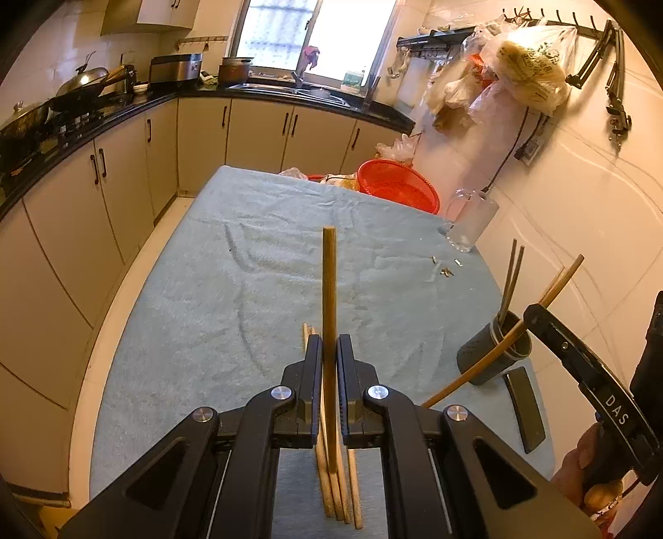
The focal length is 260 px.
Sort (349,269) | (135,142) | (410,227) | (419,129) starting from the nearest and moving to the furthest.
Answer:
(349,269), (410,227), (135,142), (419,129)

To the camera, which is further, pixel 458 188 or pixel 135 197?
pixel 135 197

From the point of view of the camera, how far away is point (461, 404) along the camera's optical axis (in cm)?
29.8

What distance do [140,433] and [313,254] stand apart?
36.3 centimetres

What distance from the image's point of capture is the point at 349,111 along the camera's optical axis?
1235mm

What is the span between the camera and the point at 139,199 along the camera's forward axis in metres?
1.025

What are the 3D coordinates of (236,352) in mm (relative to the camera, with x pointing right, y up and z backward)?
(-107, -88, -273)

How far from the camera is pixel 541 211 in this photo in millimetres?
497

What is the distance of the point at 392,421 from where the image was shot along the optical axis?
2.49 inches

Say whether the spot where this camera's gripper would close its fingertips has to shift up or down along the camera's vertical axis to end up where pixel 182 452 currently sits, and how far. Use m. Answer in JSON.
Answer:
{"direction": "down", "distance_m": 0.017}

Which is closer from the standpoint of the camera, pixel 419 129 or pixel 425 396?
pixel 425 396

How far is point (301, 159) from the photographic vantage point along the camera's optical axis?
57.20 inches

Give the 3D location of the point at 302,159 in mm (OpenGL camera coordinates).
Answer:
(-163, 717, -1453)

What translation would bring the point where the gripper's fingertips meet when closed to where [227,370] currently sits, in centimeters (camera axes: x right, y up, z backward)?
(-11.3, -7.0, -12.5)

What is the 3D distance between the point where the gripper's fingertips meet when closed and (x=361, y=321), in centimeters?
23.1

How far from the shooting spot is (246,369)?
0.263 m

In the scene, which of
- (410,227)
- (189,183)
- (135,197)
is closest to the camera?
(410,227)

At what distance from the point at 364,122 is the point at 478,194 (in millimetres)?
1046

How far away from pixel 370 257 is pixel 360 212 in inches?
5.85

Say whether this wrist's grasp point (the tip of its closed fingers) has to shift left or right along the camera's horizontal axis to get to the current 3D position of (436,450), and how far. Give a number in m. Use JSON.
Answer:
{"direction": "right", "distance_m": 0.034}

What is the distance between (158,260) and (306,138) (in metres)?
1.301

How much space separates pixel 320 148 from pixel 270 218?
1152mm

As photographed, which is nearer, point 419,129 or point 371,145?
point 419,129

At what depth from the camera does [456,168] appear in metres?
0.900

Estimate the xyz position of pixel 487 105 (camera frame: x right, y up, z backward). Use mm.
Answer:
(489, 526, -541)

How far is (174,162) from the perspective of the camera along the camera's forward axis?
131.6 centimetres

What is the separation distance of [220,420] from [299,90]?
71.34 inches
